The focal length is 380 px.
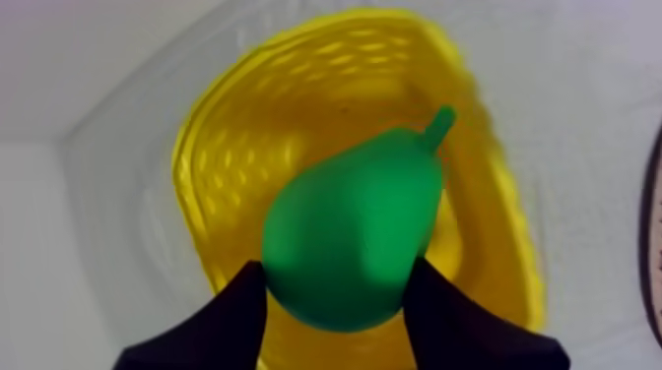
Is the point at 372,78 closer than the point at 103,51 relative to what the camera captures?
Yes

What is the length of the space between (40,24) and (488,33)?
397 millimetres

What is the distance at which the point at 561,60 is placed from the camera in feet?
0.826

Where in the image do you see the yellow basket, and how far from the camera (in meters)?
(295, 107), 0.305 meters

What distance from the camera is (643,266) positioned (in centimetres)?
23.1

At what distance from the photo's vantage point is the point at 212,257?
0.824ft

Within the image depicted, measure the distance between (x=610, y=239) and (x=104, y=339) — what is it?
631mm

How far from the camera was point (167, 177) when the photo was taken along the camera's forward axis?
396mm

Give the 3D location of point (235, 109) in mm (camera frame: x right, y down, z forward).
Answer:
(-68, -56, 263)

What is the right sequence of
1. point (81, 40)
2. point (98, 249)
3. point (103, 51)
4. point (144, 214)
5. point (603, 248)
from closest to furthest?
point (603, 248) → point (81, 40) → point (103, 51) → point (144, 214) → point (98, 249)

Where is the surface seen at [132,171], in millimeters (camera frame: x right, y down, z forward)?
(-241, -20, 418)

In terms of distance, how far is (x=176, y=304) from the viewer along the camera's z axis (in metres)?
0.407

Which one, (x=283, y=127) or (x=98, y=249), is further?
(x=98, y=249)

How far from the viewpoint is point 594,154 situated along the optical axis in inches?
9.73

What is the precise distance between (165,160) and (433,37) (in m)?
0.321

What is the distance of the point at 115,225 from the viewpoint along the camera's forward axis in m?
0.439

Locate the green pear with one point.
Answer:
(350, 236)

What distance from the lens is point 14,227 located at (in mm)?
390

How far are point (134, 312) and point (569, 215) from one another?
1.663ft
